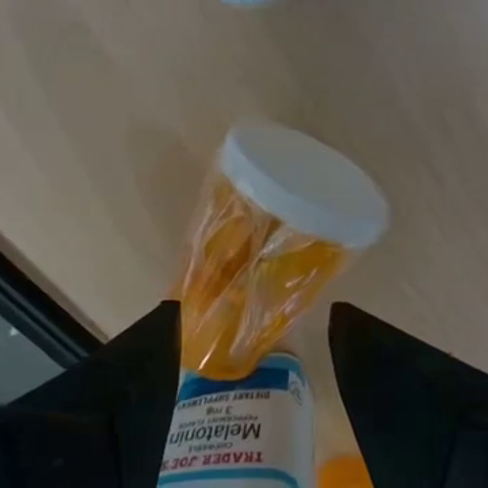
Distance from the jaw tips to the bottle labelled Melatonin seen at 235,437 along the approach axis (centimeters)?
1.3 cm.
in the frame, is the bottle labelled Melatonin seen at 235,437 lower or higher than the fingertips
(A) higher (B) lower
B
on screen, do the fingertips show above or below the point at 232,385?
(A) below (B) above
B
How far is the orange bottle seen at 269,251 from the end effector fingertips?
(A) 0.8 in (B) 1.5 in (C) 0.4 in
A
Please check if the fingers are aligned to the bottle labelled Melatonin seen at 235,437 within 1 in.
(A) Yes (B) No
B
